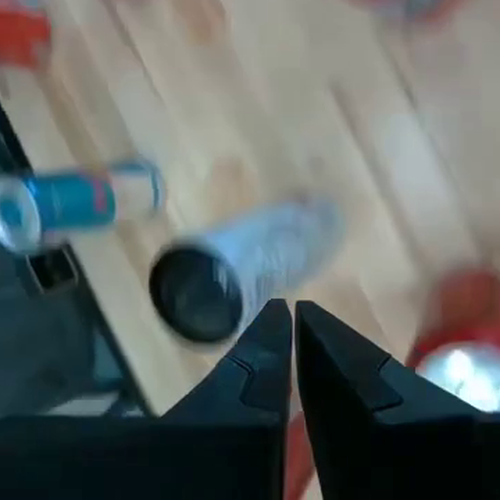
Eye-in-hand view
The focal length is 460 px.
Input: Would rotating the camera to the right push the light wooden board at pixel x=479, y=125 further from the centre of view?
Output: no
Input: If the robot shifts sideways to the camera's left, does it go away from or toward the light wooden board at pixel x=479, y=125?
Output: away from
